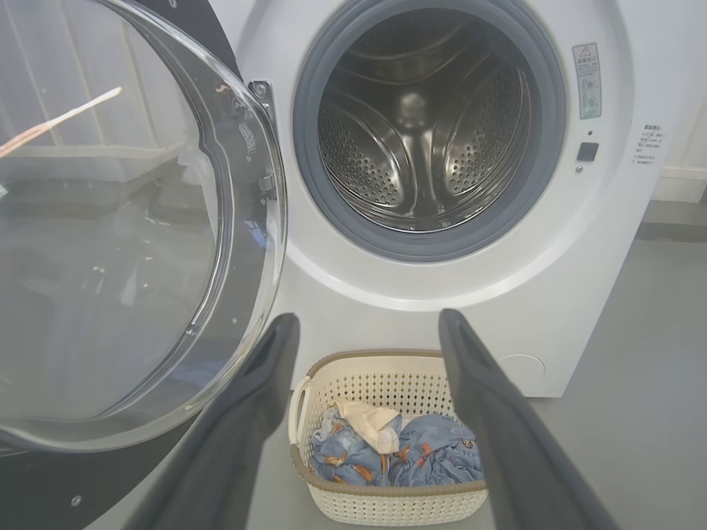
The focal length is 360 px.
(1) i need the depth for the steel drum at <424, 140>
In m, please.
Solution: It's about 0.710 meters away.
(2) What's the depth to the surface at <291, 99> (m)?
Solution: Maybe 0.418 meters.
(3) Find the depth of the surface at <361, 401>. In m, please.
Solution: The camera is 0.628 meters from the surface at <361, 401>.
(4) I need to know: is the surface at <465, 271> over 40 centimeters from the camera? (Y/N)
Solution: Y
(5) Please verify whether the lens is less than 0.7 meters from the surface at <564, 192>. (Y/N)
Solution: Y
